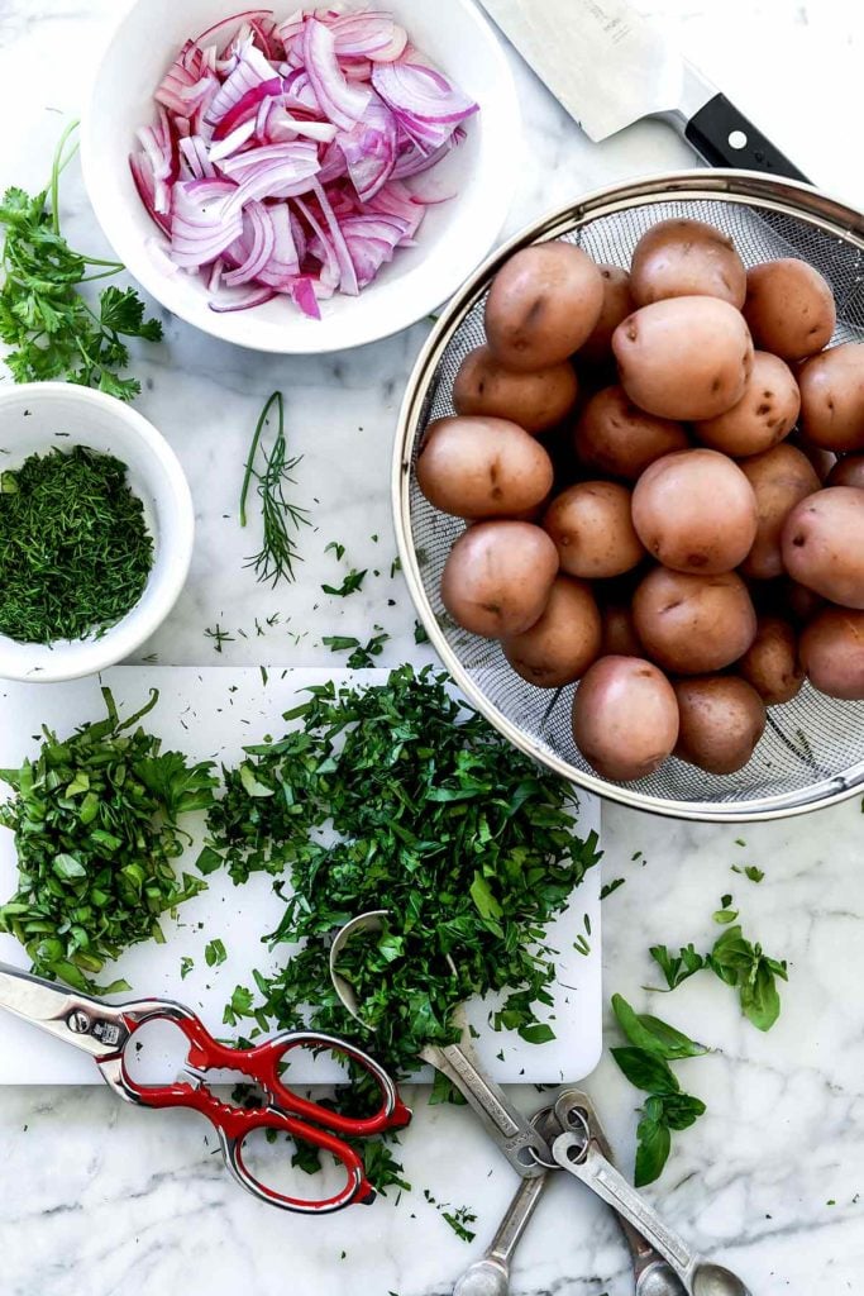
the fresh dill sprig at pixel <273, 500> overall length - 7.7 cm
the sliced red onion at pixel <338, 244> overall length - 4.7 cm
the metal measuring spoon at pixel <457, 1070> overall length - 12.4 cm
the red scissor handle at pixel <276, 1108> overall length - 11.1 cm
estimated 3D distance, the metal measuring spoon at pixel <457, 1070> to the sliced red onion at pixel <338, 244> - 32.2 cm
